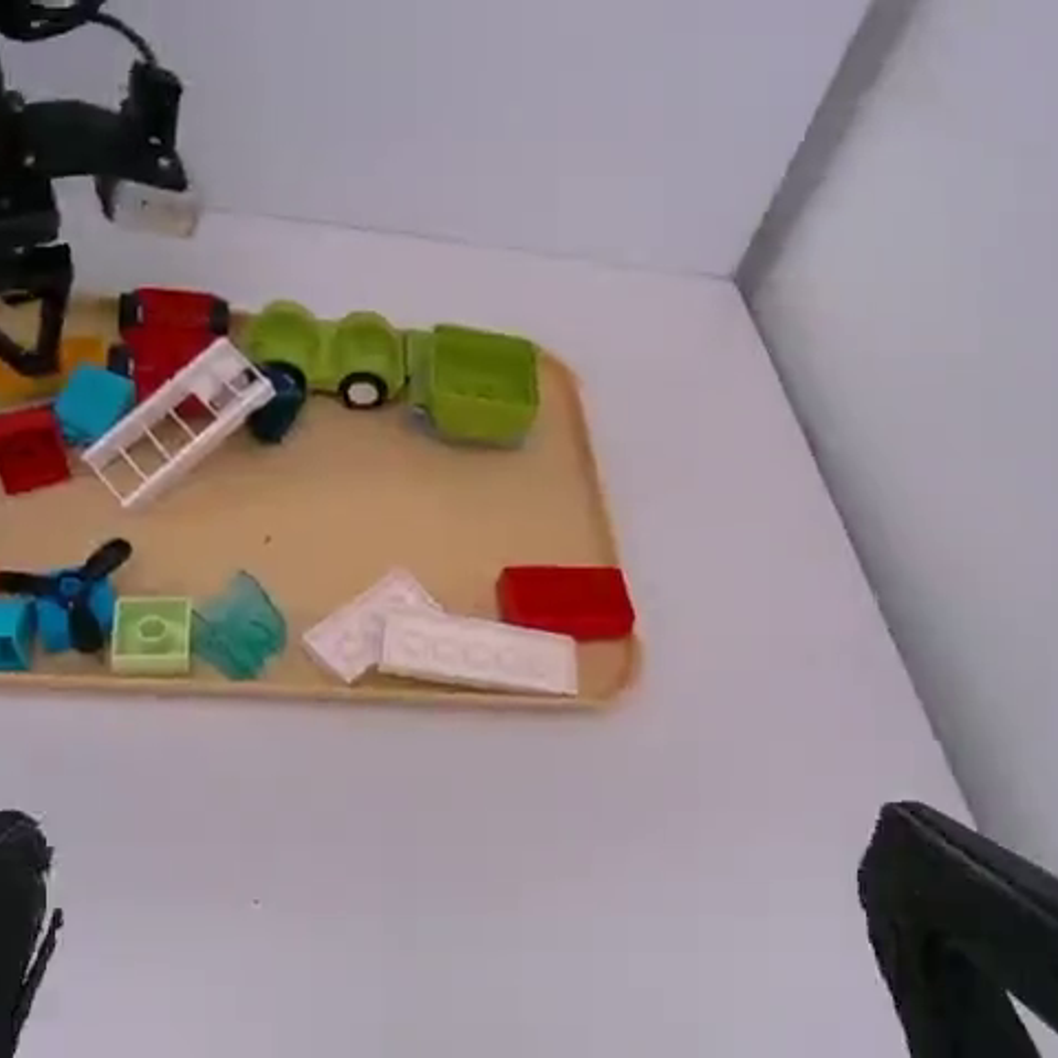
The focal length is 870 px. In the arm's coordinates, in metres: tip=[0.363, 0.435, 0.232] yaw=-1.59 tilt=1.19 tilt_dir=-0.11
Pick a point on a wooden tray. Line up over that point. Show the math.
Wooden tray: pixel (455, 519)
Spot straight below the gripper: below the picture
Offset right in the picture ≈ 0.051 m
Offset up in the picture ≈ 0.292 m
Picture right, in the arm's axes = (cos(yaw), sin(yaw)) = (cos(-1.59), sin(-1.59)) = (-0.019, -1.000)
Picture up, in the arm's axes = (-sin(yaw), cos(yaw)) = (1.000, -0.019)
Move = offset right · picture right + offset up · picture up = 0.051 · (-0.019, -1.000) + 0.292 · (1.000, -0.019) = (0.291, -0.057) m
Goal = tip + move = (0.363, 0.435) + (0.291, -0.057) = (0.654, 0.378) m
Distance to move = √(0.291² + (-0.057)²) = 0.297 m
Lined up to begin with (within 0.02 m)? 0.297 ≥ 0.02, so no
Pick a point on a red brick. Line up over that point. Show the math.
Red brick: pixel (565, 600)
Spot straight below the gripper: below the picture
Offset right in the picture ≈ 0.105 m
Offset up in the picture ≈ 0.229 m
Picture right, in the arm's axes = (cos(yaw), sin(yaw)) = (cos(-1.59), sin(-1.59)) = (-0.019, -1.000)
Picture up, in the arm's axes = (-sin(yaw), cos(yaw)) = (1.000, -0.019)
Move = offset right · picture right + offset up · picture up = 0.105 · (-0.019, -1.000) + 0.229 · (1.000, -0.019) = (0.227, -0.109) m
Goal = tip + move = (0.363, 0.435) + (0.227, -0.109) = (0.590, 0.326) m
Distance to move = √(0.227² + (-0.109)²) = 0.252 m
Lined up to begin with (within 0.02 m)? 0.252 ≥ 0.02, so no
